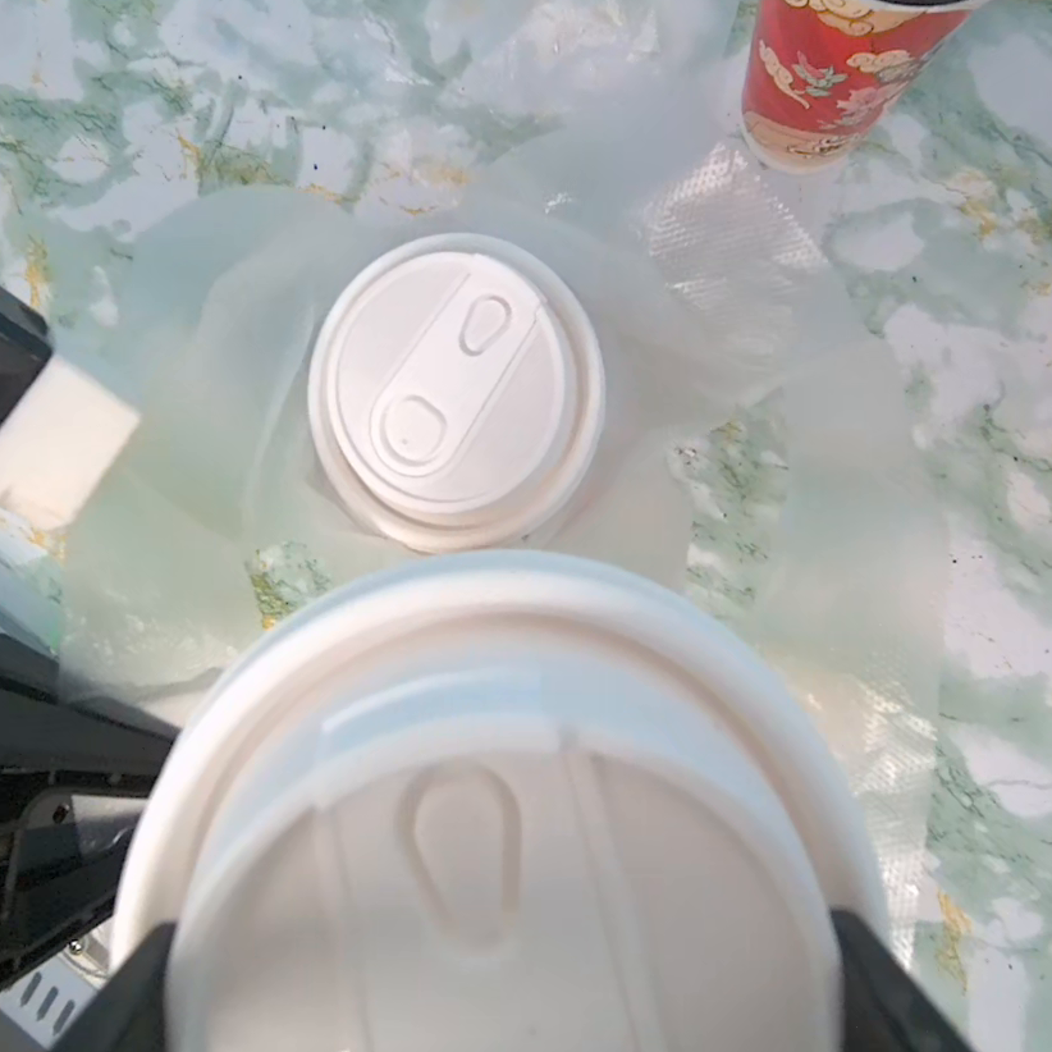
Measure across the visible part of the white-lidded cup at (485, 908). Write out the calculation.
Actual span ~ 8.3 cm
Opposite edges: (118, 908), (884, 908)
Apparent span = 884 - 118 = 766 px
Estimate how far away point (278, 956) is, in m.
0.082
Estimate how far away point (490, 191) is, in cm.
43.2
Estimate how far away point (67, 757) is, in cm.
19.0
